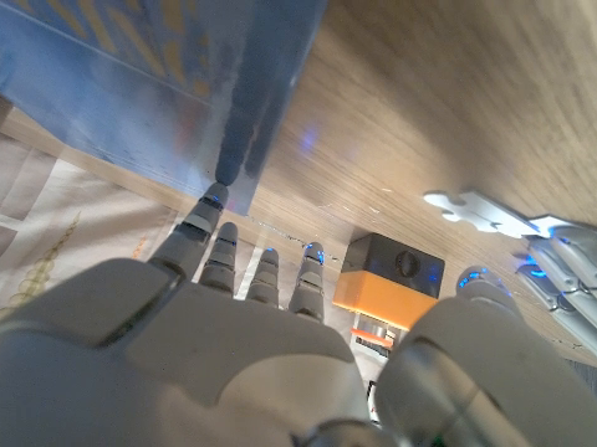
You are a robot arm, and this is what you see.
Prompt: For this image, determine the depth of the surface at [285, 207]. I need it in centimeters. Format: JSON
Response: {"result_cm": 27.2}

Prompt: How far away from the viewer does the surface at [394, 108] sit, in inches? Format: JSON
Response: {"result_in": 4.0}

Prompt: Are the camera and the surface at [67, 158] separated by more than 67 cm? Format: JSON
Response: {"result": false}

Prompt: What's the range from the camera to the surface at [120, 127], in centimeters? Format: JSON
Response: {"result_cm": 15.2}

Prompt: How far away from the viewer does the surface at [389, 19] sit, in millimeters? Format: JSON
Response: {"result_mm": 74}

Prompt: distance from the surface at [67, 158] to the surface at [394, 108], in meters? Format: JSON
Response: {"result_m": 0.552}

